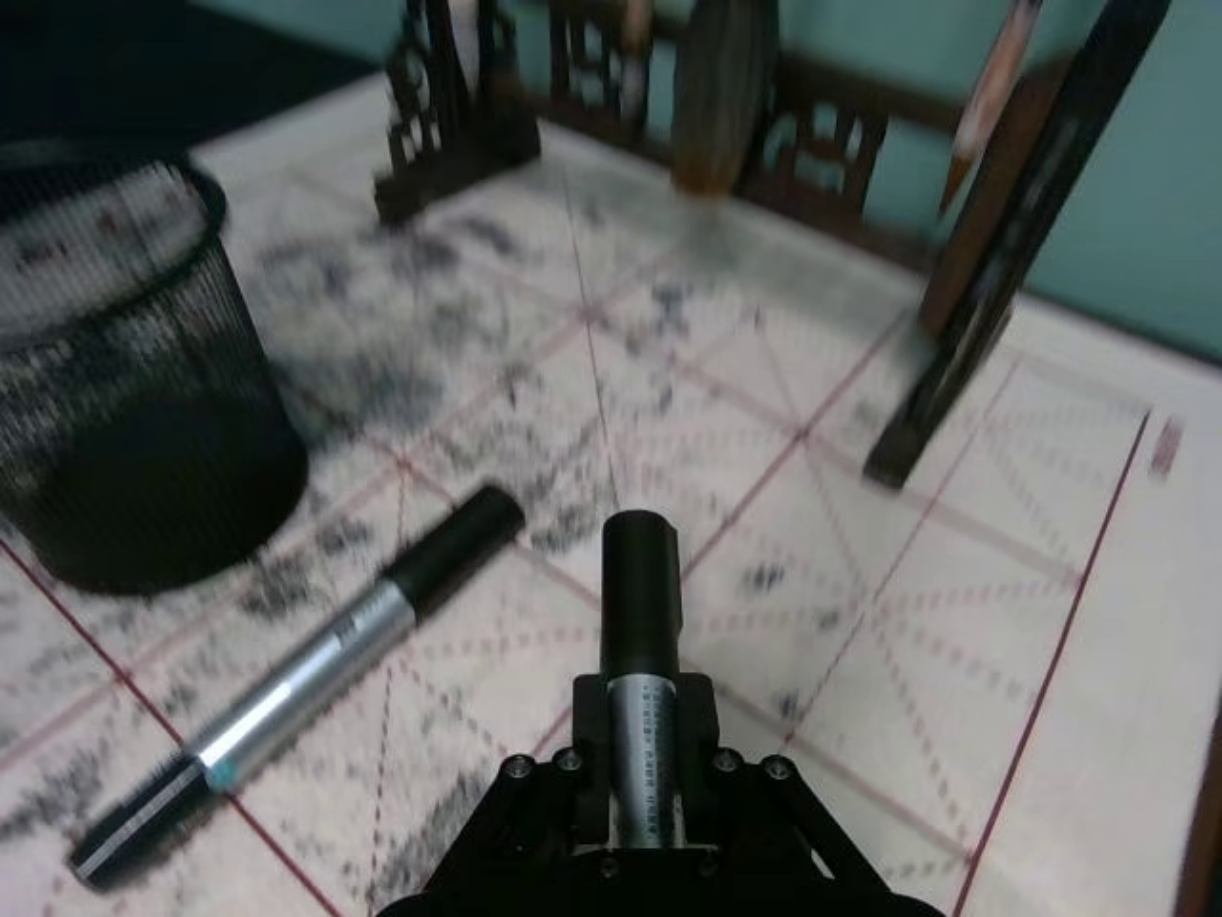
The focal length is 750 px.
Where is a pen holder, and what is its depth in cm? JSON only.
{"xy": [155, 453], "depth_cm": 18.9}
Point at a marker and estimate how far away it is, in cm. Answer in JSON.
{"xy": [426, 574], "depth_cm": 20.0}
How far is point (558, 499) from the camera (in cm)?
22.9
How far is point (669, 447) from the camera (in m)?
0.242
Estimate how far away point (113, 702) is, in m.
0.186
